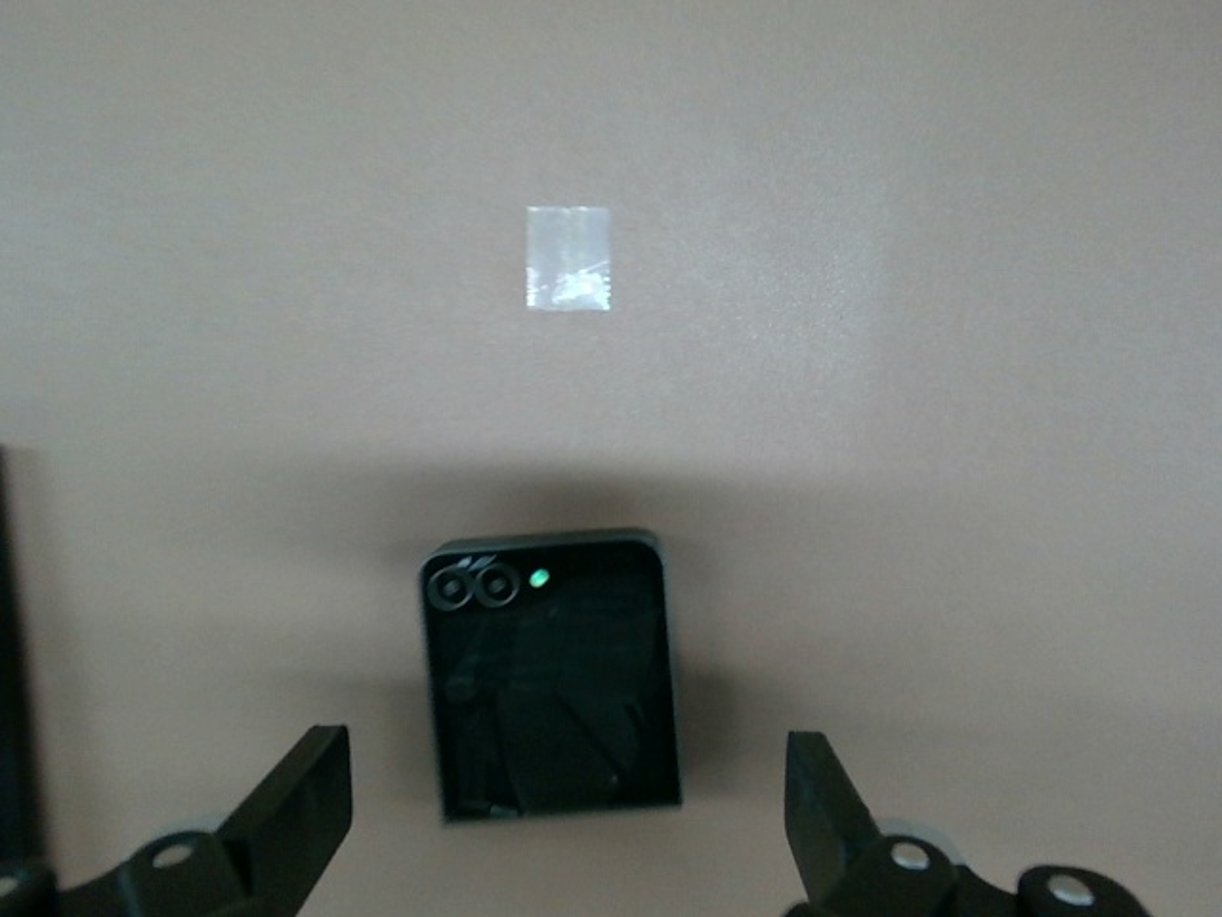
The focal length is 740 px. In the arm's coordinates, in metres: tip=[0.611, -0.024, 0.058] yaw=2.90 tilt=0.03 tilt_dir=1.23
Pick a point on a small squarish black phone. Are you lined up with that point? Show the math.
Small squarish black phone: at (550, 673)
Spot straight below the gripper: (581, 669)
Error right in the picture ~ -0.009 m
Error up in the picture ~ 0.000 m
Picture right, in the arm's axes = (cos(yaw), sin(yaw)) = (cos(2.90), sin(2.90)) = (-0.971, 0.239)
Picture up, in the arm's axes = (-sin(yaw), cos(yaw)) = (-0.239, -0.971)
Move = error right * picture right + error up * picture up = -0.009 * (-0.971, 0.239) + 0.000 * (-0.239, -0.971) = (0.009, -0.002) m
New position = tip + move = (0.611, -0.024) + (0.009, -0.002) = (0.620, -0.026) m
Length of the move = sqrt(0.009**2 + (-0.002)**2) = 0.009 m
Lined up (within 0.02 m)? 0.009 < 0.02, so yes
